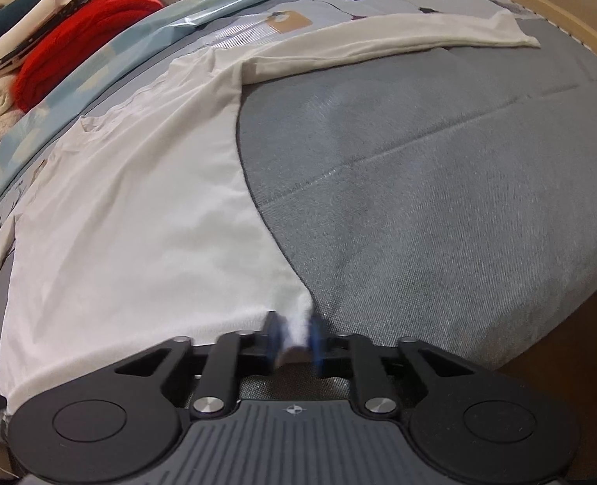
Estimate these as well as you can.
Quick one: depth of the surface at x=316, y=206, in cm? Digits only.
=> 21.4
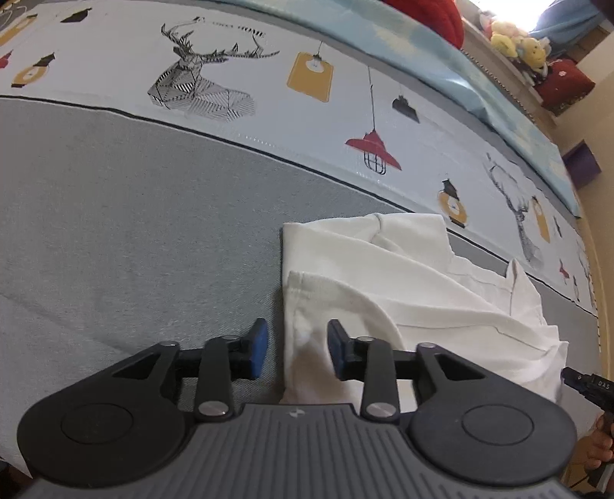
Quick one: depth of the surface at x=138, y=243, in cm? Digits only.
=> 19.4
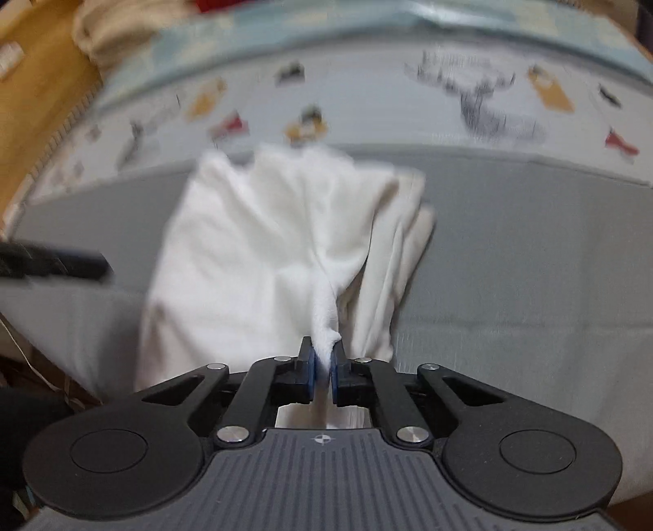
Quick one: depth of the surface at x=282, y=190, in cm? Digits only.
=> 23.2
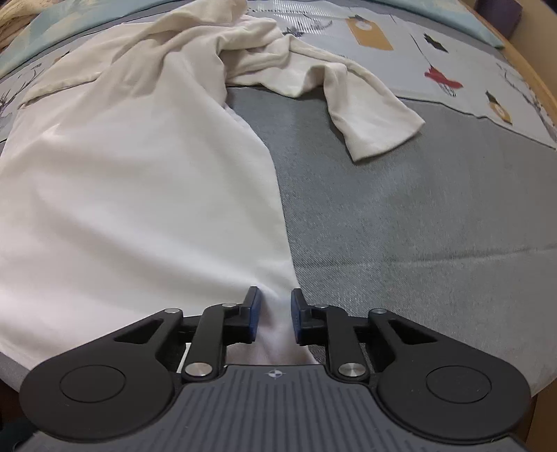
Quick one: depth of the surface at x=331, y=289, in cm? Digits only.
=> 18.2
